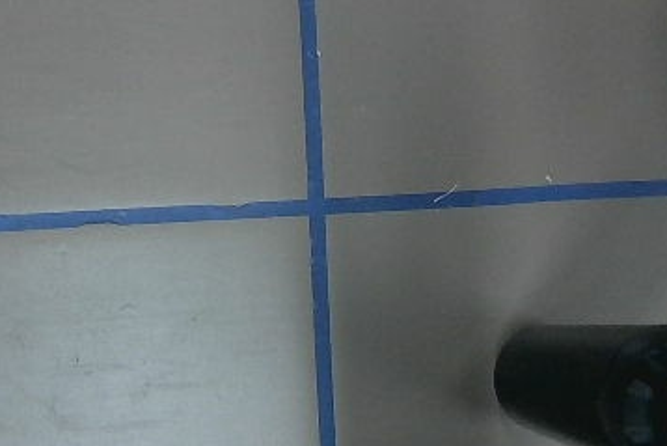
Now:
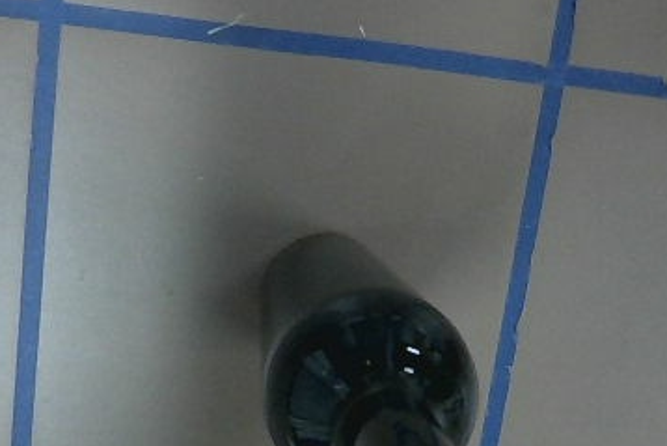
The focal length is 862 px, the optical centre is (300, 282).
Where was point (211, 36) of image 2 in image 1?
[436, 203]
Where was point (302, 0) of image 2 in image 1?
[500, 165]
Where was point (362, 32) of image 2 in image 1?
[549, 180]
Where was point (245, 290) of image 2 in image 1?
[489, 391]
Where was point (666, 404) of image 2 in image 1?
out of view
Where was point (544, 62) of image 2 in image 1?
out of view
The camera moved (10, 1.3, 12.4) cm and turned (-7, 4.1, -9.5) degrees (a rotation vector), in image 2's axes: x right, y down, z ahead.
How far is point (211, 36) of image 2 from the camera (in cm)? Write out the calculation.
Match in image 1: (436, 203)
Lens distortion: small
With the camera's turn undone = (436, 203) rotated by (7, -4.1, 9.5) degrees = (395, 116)
Parallax in x = 395 − 211 = 184 px
Pixels from centre = 395 − 300 = 95 px
Depth = (focal length × move right − pixels from centre × move ahead) / parallax = (862 × 10 − 95 × 12.4) / 184 = (8620 − 1178) / 184 = 7442 / 184 = 40.4 cm
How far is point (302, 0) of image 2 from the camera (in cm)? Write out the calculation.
Match in image 1: (500, 165)
Lens distortion: small
With the camera's turn undone = (500, 165) rotated by (7, -4.1, 9.5) degrees = (465, 89)
Parallax in x = 465 − 302 = 163 px
Pixels from centre = 465 − 300 = 165 px
Depth = (focal length × move right − pixels from centre × move ahead) / parallax = (862 × 10 − 165 × 12.4) / 163 = (8620 − 2046) / 163 = 6574 / 163 = 40.3 cm
